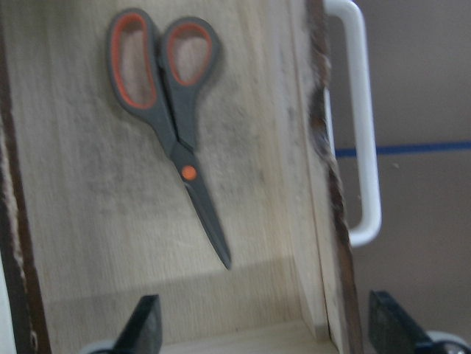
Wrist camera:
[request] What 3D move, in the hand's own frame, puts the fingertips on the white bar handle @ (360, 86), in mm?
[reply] Go 66 millimeters right, 109 millimeters up and 70 millimeters forward.
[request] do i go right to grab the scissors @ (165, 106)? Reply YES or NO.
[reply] NO
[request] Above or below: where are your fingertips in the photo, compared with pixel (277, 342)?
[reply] In the photo, the fingertips are above pixel (277, 342).
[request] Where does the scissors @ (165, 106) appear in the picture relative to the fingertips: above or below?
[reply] In the picture, the scissors @ (165, 106) is above the fingertips.
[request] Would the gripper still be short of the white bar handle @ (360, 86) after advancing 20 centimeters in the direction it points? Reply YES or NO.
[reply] NO
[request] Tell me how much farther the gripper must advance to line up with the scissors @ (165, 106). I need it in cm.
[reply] 8.9 centimeters more.
